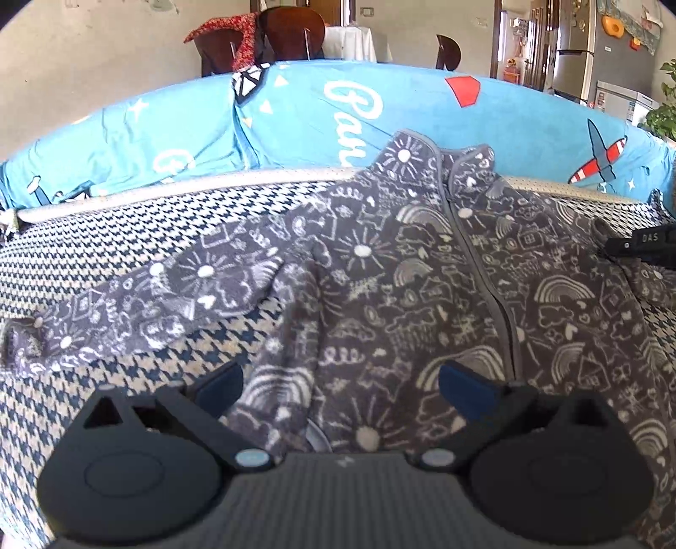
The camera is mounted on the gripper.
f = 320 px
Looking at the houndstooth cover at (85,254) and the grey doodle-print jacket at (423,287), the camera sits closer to the grey doodle-print jacket.
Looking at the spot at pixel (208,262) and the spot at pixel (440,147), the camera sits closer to the spot at pixel (208,262).
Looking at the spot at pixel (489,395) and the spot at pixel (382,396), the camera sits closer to the spot at pixel (489,395).
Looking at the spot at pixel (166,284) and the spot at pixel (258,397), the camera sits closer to the spot at pixel (258,397).
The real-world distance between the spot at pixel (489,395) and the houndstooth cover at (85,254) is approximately 479mm.
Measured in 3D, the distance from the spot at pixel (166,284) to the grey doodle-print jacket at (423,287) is 229mm.
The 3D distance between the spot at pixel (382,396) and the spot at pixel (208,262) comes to 208mm.
